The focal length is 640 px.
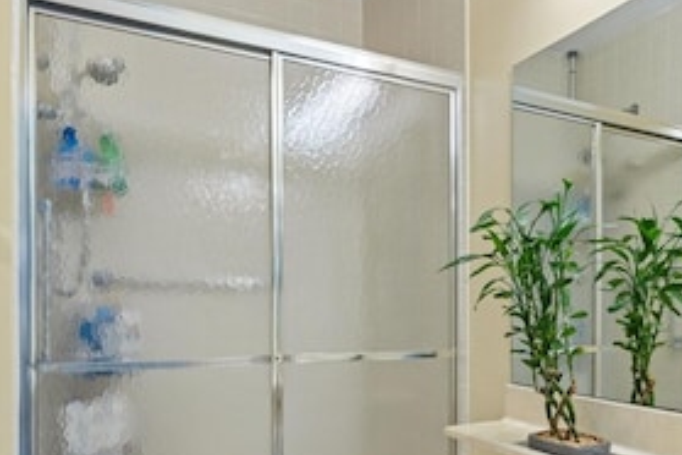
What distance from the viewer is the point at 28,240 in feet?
5.43

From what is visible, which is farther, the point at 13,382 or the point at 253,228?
the point at 253,228

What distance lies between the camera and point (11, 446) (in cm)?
153

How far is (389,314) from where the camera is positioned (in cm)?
203

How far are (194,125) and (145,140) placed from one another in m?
0.13

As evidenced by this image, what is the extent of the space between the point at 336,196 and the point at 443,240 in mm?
381

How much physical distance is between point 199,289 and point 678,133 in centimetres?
129

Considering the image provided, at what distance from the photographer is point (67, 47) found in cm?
180

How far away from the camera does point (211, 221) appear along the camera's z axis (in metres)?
1.88

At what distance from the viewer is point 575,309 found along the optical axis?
147 cm

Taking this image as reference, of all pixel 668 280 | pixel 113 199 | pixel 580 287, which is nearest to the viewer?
pixel 668 280

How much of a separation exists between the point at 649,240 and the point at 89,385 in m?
1.40

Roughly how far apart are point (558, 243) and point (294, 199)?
2.80 ft

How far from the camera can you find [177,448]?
1.78 meters

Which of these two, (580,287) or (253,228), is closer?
(580,287)

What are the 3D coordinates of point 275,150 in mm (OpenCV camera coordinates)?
(-165, -206, 1941)

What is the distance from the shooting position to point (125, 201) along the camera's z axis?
5.92 ft

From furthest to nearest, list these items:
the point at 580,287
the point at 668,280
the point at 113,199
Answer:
the point at 113,199
the point at 580,287
the point at 668,280

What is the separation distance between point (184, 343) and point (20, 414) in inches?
15.8

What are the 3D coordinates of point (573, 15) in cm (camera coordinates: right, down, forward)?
(60, -52, 160)

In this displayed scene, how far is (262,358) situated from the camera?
6.15 ft

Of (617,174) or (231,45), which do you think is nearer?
(617,174)

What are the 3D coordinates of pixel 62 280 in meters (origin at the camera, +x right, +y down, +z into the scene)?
(-0.66, 0.15, 1.71)
